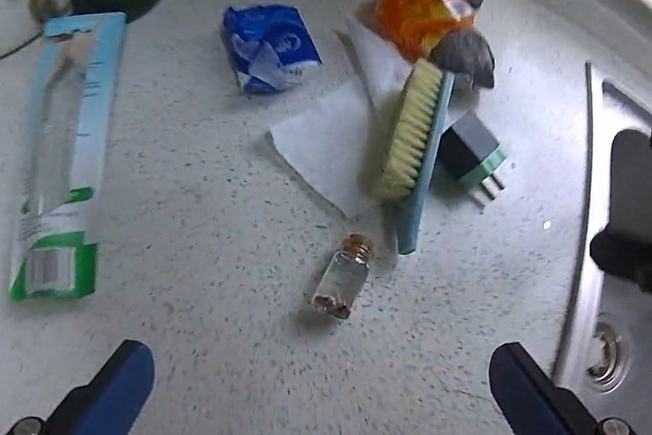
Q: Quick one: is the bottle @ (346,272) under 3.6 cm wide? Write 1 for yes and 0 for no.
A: 1
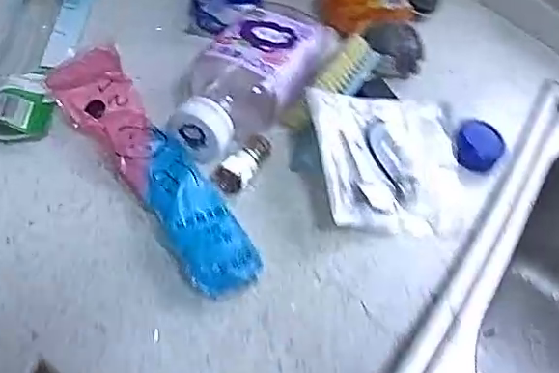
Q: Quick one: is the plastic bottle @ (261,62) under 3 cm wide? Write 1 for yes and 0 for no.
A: 0
